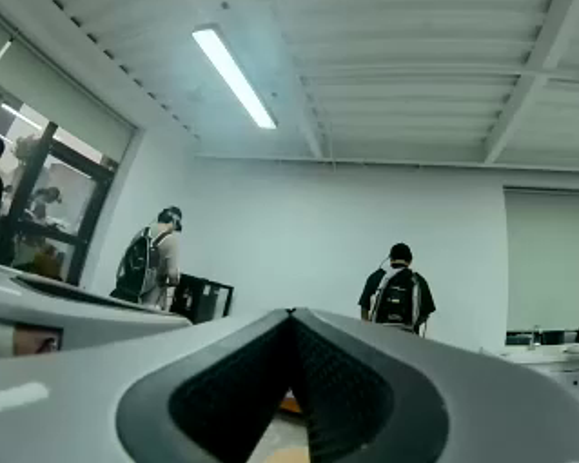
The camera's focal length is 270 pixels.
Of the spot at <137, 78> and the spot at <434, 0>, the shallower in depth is the spot at <434, 0>.
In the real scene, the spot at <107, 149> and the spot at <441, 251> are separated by 3.88 meters, point to point.
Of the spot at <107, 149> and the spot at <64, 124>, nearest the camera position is the spot at <64, 124>.
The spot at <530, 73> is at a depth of 1.23 meters.
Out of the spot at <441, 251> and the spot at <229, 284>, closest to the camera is the spot at <441, 251>.
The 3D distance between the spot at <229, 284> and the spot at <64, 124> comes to 2.55 meters.
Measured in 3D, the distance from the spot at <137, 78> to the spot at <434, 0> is 2.92 meters.
